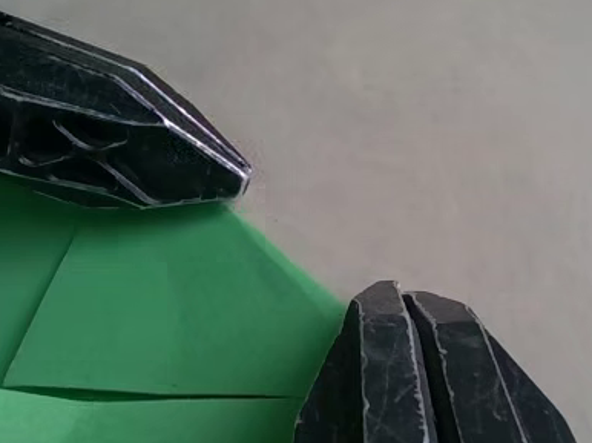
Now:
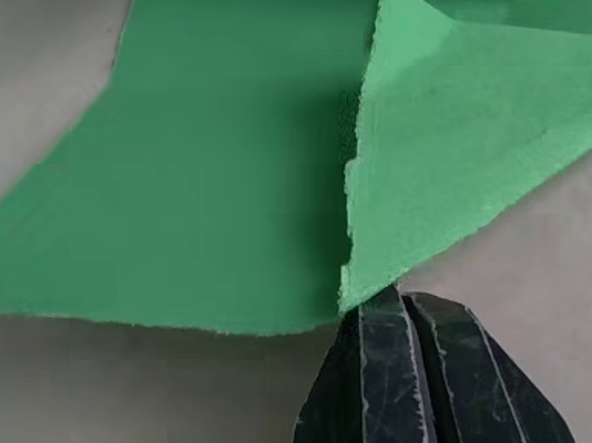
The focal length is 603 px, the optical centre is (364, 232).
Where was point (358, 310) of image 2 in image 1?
on the gripper
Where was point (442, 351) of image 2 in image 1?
on the gripper
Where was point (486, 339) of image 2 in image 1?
on the gripper
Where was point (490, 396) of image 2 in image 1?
on the gripper
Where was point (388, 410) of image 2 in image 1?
on the gripper
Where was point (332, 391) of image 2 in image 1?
on the gripper
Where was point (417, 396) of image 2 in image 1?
on the gripper
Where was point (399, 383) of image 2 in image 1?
on the gripper
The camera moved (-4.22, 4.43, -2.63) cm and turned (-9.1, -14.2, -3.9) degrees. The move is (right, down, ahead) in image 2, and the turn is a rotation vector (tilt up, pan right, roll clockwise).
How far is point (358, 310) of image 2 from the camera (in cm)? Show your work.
Match in image 1: it moves with the camera, so can't triangulate
Depth ≈ 7.7 cm
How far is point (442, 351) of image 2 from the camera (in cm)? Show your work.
Match in image 1: it moves with the camera, so can't triangulate
Depth ≈ 7.0 cm
